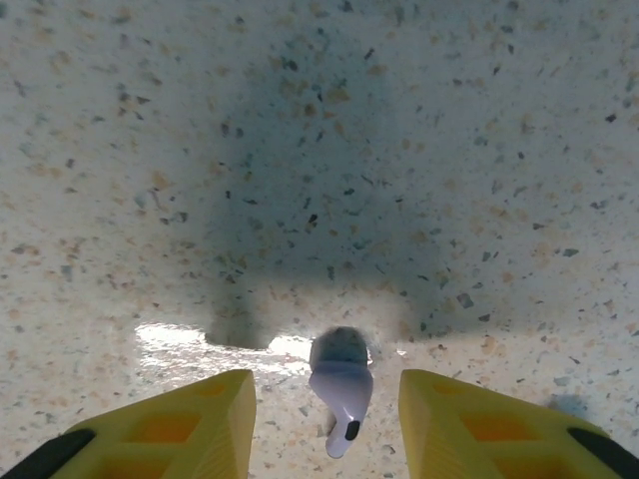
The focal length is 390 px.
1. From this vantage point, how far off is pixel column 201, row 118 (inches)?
3.4
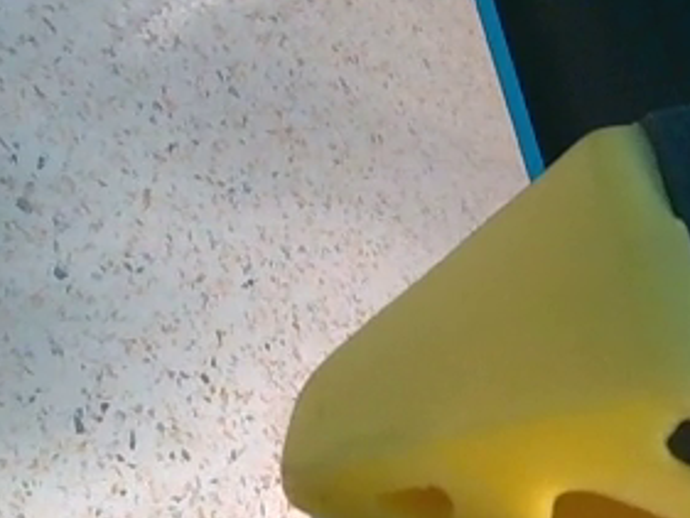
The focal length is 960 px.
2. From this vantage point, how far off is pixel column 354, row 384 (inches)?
2.9
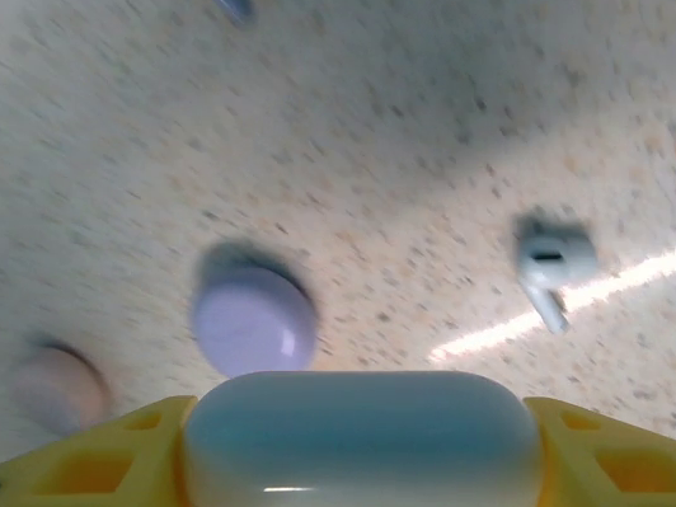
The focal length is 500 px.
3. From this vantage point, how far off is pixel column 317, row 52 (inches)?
5.7
